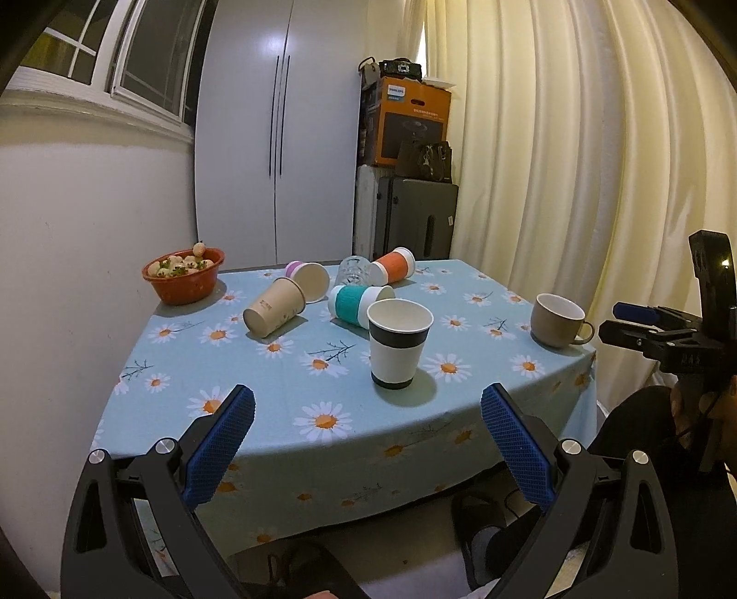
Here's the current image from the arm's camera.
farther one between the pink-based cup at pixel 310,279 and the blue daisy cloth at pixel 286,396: pink-based cup
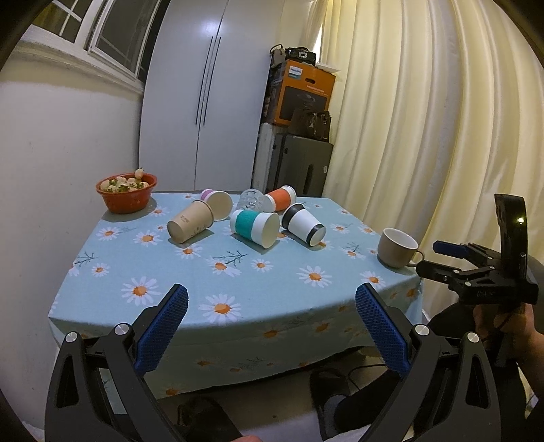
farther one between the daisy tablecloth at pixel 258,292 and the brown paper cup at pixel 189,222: brown paper cup
